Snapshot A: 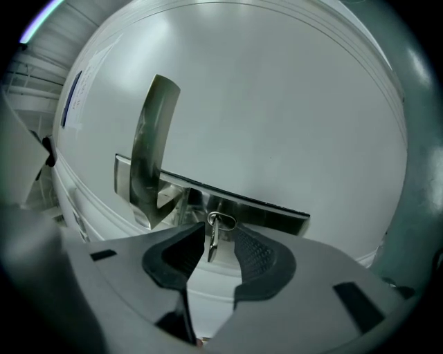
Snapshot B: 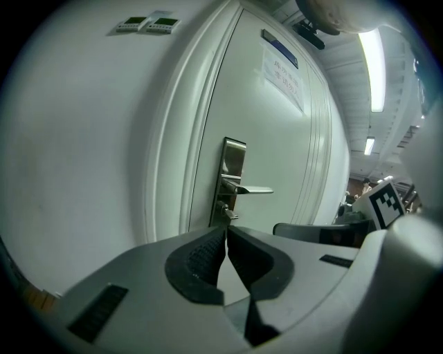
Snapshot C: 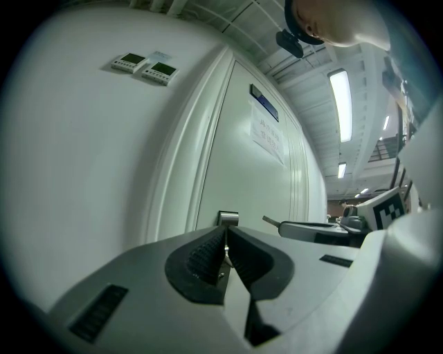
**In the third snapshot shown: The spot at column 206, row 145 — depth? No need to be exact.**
The estimated depth of the spot at column 206, row 145 from the camera is 0.27 m.

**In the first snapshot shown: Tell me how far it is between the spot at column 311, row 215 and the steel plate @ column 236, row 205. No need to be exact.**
A string stretched from the spot at column 311, row 215 to the steel plate @ column 236, row 205 would measure 0.11 m.

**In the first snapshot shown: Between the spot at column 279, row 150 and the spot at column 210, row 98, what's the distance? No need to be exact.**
The spot at column 279, row 150 and the spot at column 210, row 98 sit about 0.10 m from each other.

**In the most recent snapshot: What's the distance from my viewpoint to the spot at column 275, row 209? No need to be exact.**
As far as I can tell, the spot at column 275, row 209 is 0.44 m from the camera.

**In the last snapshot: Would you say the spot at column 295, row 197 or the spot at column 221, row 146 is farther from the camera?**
Between the spot at column 221, row 146 and the spot at column 295, row 197, the one that lies farther from the camera is the spot at column 295, row 197.

